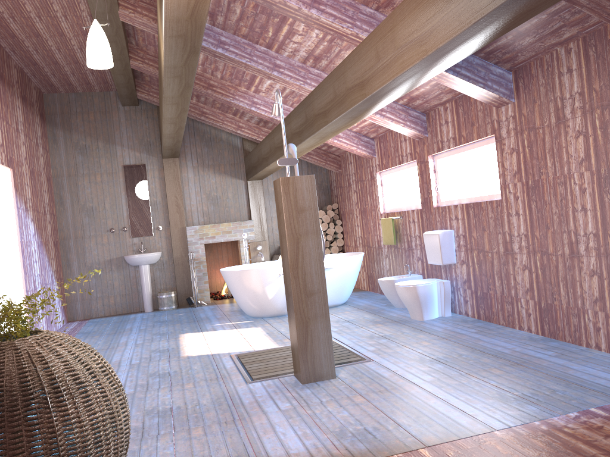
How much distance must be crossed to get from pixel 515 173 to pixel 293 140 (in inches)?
93.9

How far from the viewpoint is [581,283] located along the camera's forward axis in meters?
3.89

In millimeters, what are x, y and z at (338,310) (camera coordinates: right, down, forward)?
(424, 1040, 6656)

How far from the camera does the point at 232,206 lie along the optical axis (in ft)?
29.9

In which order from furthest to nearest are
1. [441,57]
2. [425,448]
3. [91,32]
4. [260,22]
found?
[260,22] > [91,32] > [441,57] > [425,448]

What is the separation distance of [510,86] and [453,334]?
2199mm

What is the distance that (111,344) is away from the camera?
605cm

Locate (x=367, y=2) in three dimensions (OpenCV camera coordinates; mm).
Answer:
(479, -1727, 4025)

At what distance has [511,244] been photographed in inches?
182

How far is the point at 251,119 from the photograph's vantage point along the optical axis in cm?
834

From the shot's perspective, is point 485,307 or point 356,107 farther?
point 485,307

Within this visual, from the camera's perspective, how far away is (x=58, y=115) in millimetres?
8411

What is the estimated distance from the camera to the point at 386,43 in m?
3.38

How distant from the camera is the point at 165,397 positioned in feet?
12.4

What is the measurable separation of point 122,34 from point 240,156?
368cm

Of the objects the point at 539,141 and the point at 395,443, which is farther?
the point at 539,141

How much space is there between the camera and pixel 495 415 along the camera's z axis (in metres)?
2.83

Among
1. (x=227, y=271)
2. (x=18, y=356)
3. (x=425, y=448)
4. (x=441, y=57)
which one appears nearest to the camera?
(x=18, y=356)

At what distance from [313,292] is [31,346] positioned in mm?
1934

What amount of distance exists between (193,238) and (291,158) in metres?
5.04

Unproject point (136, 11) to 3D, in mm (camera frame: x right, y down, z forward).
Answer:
(-1644, -2120, 5143)

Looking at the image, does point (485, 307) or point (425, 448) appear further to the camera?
point (485, 307)

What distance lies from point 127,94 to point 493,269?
19.4 feet
